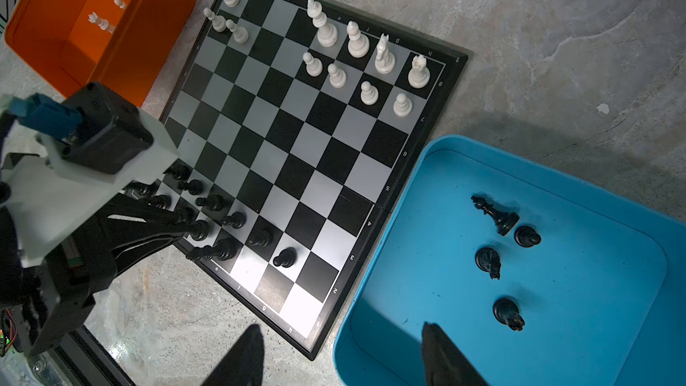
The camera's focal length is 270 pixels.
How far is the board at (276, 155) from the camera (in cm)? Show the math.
Real size ≈ 28.1 cm
Opposite edges: (214, 279), (350, 10)
Apparent size = √((350 − 214)² + (279 − 10)²) = 301 px
Distance from the camera = focal length × real size ÷ apparent size = 270 × 28.1 ÷ 301 = 25.2 cm
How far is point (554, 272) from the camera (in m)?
0.211
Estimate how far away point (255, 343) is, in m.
0.085
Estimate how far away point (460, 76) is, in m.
0.246
